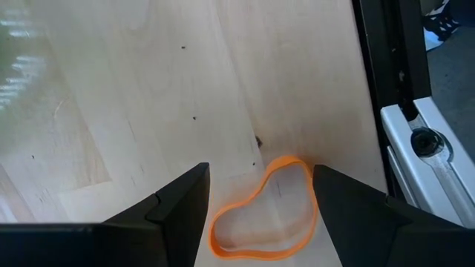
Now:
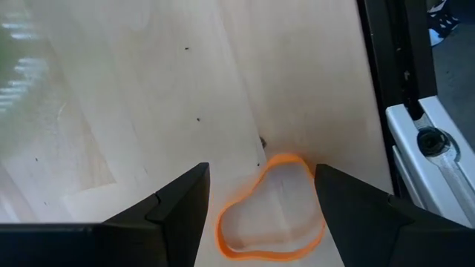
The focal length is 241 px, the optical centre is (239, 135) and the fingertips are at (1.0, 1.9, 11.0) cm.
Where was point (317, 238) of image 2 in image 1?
[306, 237]
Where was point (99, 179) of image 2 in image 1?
[96, 177]
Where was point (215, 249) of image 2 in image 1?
[207, 249]
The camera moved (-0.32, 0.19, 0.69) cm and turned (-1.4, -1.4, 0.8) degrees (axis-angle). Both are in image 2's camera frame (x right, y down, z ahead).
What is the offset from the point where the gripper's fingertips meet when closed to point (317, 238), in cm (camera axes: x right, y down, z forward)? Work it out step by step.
Match in image 1: (306, 237)
Lens distortion: small
Corrected for the turn = (306, 237) rotated by (1.4, 1.4, -0.8) degrees = (313, 230)
Shift in y = 230 - 238 = -8 px, too small to triangulate
Estimated depth ≈ 11.5 cm
Right of the camera = (x - centre x) · depth / focal length = (317 - 239) · 11.5 / 241 = 3.7 cm
Down from the camera = (y - centre y) · depth / focal length = (238 - 135) · 11.5 / 241 = 4.9 cm
From the fingertips = (right, down, depth) - fingertips = (3.7, 4.9, 11.5) - (1.0, 1.9, 11.0) = (2.7, 3.0, 0.5) cm
If I closed now, would that point be between the fingertips? no
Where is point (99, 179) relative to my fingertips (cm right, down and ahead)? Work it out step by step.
Match in image 1: (96, 177)
Lens distortion: small
Corrected for the turn = (96, 177) rotated by (1.4, 1.4, -0.8) degrees = (105, 172)
Shift in y = 172 - 179 = -7 px, too small to triangulate
Estimated depth ≈ 13.3 cm
Right of the camera = (x - centre x) · depth / focal length = (99 - 239) · 13.3 / 241 = -7.7 cm
Down from the camera = (y - centre y) · depth / focal length = (179 - 135) · 13.3 / 241 = 2.4 cm
From the fingertips = (right, down, depth) - fingertips = (-7.7, 2.4, 13.3) - (1.0, 1.9, 11.0) = (-8.7, 0.5, 2.3) cm
If I closed now, would that point be between the fingertips? no
